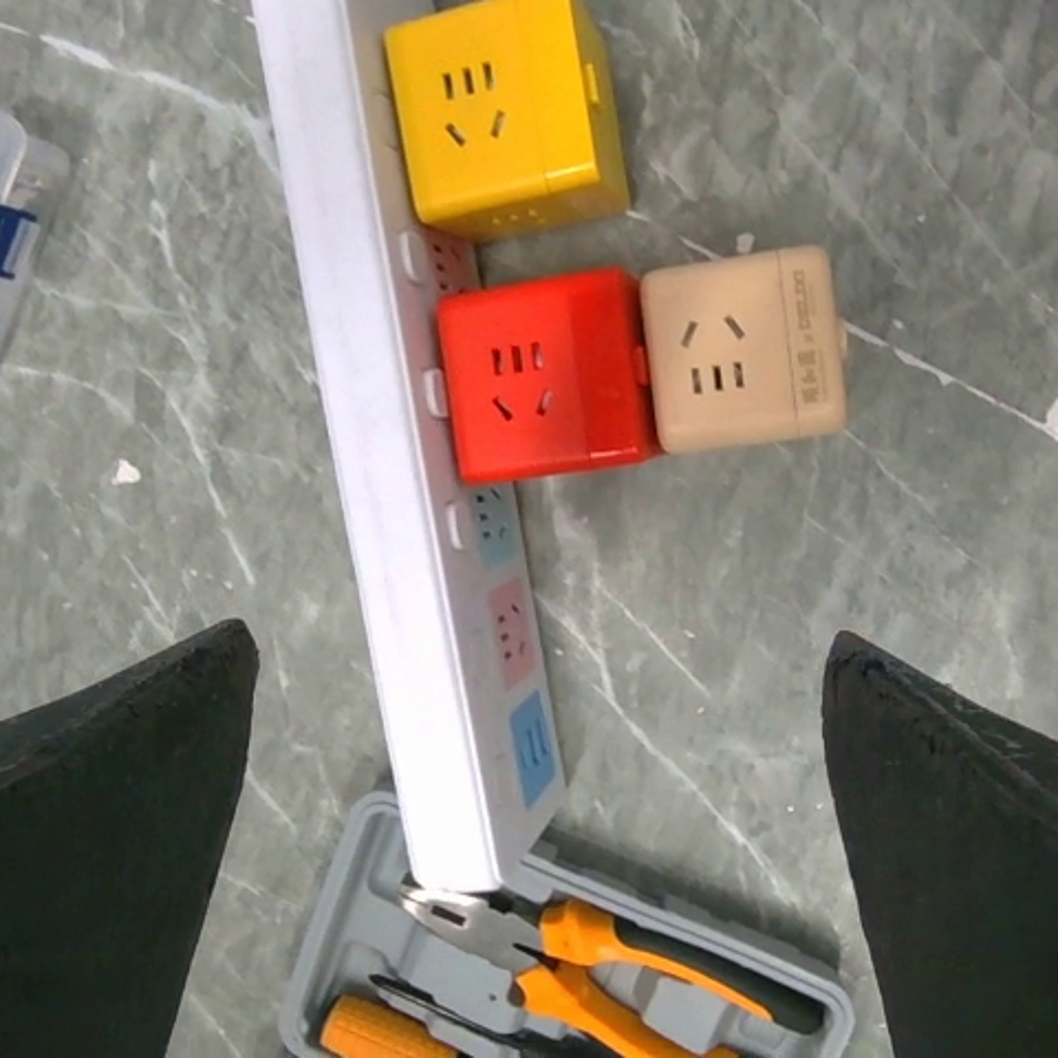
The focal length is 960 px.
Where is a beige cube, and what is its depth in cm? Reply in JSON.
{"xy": [746, 331], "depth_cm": 28.4}
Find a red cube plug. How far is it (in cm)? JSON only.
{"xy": [543, 340], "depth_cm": 28.5}
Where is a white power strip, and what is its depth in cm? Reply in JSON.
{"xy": [433, 534], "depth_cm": 28.5}
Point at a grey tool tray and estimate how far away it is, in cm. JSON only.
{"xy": [362, 942], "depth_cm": 38.3}
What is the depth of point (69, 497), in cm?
39.1
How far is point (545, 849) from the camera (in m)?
0.359
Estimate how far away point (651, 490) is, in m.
0.353
